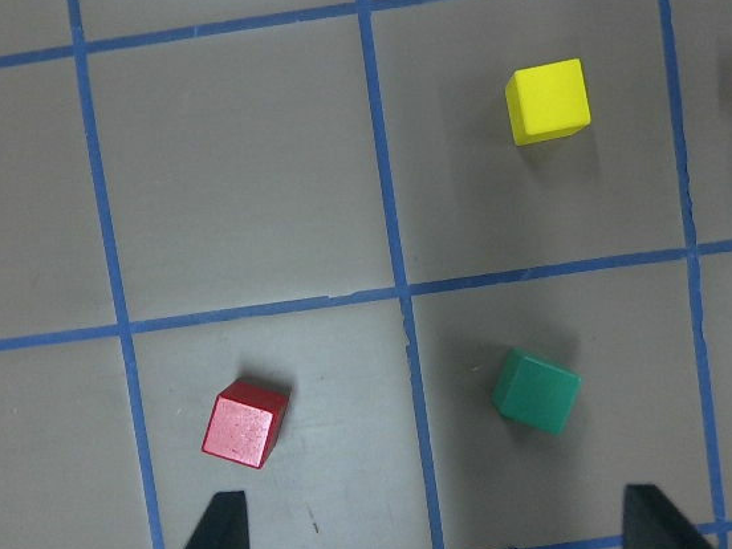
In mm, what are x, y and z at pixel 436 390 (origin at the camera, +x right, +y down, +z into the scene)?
(60, 98, 519)

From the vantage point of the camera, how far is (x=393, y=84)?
20.02 inches

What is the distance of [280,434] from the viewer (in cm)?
52.8

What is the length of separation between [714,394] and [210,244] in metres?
0.44

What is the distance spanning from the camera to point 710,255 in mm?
503

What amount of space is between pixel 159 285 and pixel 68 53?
20.7 centimetres

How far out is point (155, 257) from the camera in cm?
52.5

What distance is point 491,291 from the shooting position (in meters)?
0.51

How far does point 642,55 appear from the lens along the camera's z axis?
0.50 meters

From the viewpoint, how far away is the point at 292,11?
1.672 feet

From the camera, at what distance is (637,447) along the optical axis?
1.684ft

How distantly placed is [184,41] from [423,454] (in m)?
0.40

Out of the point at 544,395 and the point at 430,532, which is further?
the point at 430,532

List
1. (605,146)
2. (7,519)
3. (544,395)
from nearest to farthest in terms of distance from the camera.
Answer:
(544,395), (605,146), (7,519)

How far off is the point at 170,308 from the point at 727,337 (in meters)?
0.47

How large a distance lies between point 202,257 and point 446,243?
0.21 meters

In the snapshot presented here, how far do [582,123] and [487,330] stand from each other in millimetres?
180

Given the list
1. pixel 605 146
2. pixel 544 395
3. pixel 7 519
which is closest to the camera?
pixel 544 395

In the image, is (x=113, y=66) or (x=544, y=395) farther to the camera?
(x=113, y=66)

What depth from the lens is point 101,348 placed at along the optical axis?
0.53 metres

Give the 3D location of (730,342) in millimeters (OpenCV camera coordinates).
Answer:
(305, 57, 506)

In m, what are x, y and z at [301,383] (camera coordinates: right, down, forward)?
(-0.055, 0.093, 0.525)

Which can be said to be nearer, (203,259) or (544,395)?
(544,395)
